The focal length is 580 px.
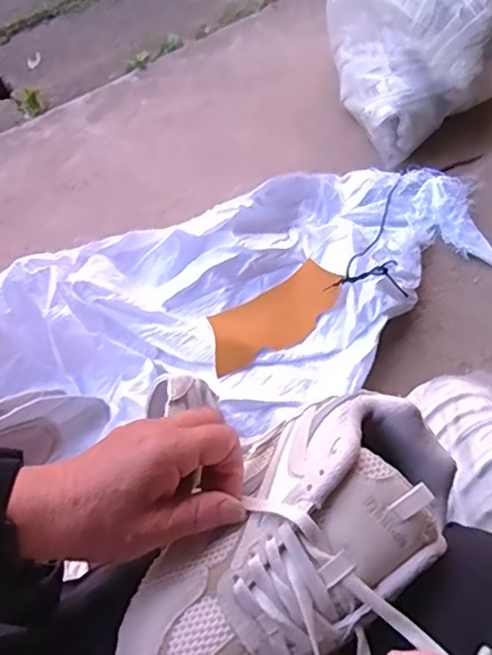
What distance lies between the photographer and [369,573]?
324 mm

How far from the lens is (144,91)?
1371mm

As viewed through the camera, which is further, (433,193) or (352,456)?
(433,193)

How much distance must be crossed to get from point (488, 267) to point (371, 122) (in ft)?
1.264

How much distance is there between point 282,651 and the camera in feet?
1.062

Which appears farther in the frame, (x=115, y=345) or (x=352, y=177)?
(x=352, y=177)

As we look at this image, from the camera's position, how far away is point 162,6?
1578mm

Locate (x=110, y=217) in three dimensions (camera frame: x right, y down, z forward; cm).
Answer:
(-26.5, -21.6, 112.1)

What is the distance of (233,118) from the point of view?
1.250 m

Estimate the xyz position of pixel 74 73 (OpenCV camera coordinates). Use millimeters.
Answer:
(-442, -657, 1452)

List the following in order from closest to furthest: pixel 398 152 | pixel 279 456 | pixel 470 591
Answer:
pixel 470 591 < pixel 279 456 < pixel 398 152

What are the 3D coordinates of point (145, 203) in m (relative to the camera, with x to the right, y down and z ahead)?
(-0.199, -0.246, 1.135)

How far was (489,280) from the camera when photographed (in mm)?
971

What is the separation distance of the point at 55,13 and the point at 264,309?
4.314ft

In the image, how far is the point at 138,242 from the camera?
1.037 m

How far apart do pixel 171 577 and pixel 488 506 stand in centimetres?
40.7

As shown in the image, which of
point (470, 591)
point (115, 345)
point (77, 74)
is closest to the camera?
point (470, 591)

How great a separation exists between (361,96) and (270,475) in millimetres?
1017

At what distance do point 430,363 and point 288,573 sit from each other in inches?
24.94

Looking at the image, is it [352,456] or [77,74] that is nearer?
[352,456]

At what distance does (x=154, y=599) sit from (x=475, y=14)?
109.3 cm

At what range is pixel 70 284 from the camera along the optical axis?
0.913 m

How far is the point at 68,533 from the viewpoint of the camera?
31.5cm
